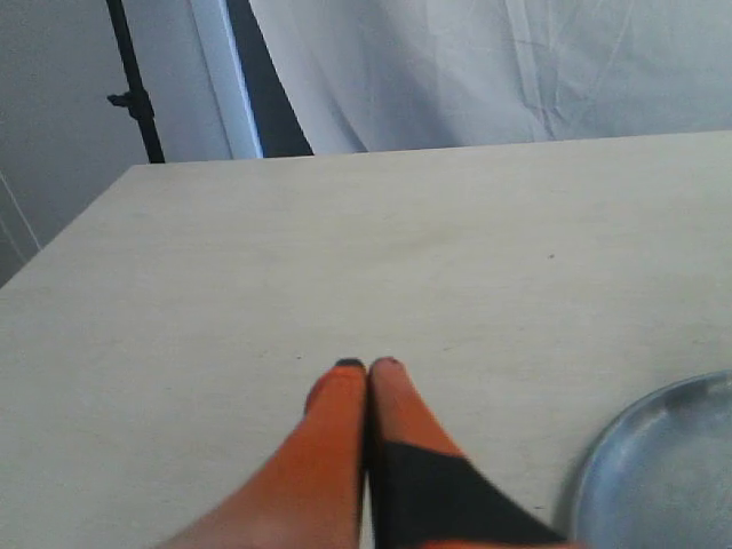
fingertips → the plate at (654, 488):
0.216 meters
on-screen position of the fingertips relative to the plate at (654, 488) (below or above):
above
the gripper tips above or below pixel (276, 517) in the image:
above
